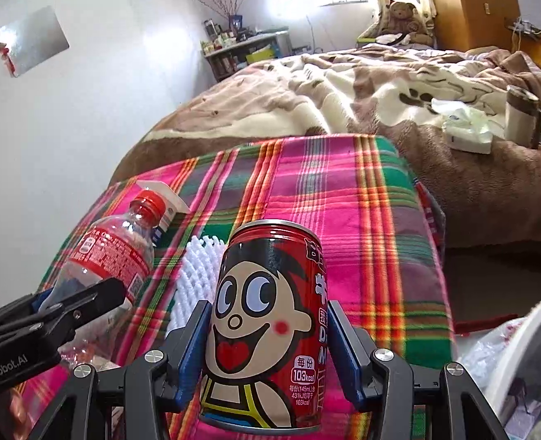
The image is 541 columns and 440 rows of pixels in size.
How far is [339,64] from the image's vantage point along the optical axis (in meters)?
0.882

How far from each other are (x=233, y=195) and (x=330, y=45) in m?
2.489

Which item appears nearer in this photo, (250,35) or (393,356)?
(393,356)

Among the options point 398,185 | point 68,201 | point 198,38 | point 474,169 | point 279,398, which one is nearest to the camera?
point 279,398

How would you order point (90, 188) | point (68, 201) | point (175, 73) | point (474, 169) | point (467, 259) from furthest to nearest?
1. point (175, 73)
2. point (90, 188)
3. point (68, 201)
4. point (467, 259)
5. point (474, 169)

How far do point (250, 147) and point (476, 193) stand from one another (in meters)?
0.385

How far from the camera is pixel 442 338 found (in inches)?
4.89

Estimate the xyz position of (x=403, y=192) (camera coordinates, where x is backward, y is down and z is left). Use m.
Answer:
(-0.229, -0.030, -0.132)

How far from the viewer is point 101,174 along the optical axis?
46.78 inches

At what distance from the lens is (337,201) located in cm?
24.3

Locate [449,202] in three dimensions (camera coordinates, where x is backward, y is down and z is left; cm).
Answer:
(-35.2, -3.6, -30.2)

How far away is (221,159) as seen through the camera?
0.372 m

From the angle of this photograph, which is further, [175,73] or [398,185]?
[175,73]

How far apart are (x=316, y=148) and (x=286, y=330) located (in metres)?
0.282

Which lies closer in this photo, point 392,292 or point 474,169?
point 392,292

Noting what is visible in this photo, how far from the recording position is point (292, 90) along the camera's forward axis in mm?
787

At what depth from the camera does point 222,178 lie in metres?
0.334

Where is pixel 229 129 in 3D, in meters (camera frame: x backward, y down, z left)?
(-0.609, -0.230, 0.101)

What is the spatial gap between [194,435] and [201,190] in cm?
28.6

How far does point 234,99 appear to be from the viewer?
79.4cm

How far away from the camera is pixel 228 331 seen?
0.085 meters

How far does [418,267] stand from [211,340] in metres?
0.156

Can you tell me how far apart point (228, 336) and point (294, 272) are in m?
0.035
